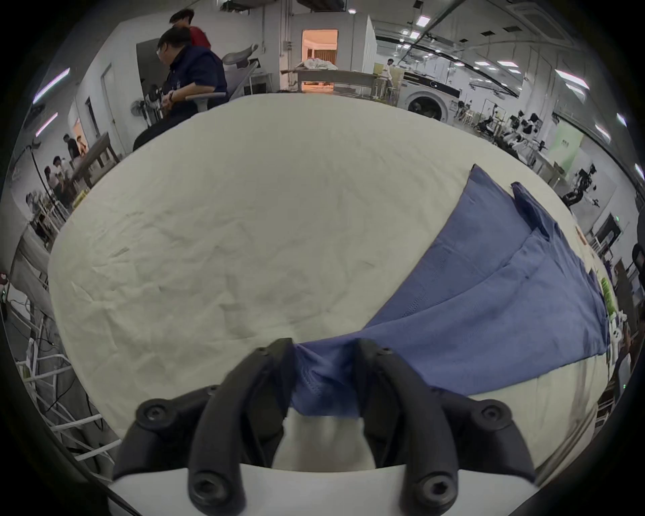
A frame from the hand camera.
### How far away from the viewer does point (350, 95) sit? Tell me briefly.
In this image, the depth of point (350, 95) is roughly 416.9 cm.

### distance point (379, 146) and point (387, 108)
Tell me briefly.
distance from point (379, 146) to point (387, 108) is roughly 54.6 cm

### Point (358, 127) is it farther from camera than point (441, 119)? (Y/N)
N

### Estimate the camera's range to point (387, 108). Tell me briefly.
From the lens, point (387, 108) is about 60.7 cm away.

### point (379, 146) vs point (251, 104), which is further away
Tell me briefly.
When point (379, 146) and point (251, 104) are compared by camera distance, the farther is point (251, 104).

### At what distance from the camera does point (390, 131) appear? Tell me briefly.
Point (390, 131) sits 37.6 cm from the camera.

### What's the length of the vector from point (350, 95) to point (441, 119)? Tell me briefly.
A string stretched from point (350, 95) to point (441, 119) would measure 442.4 cm.

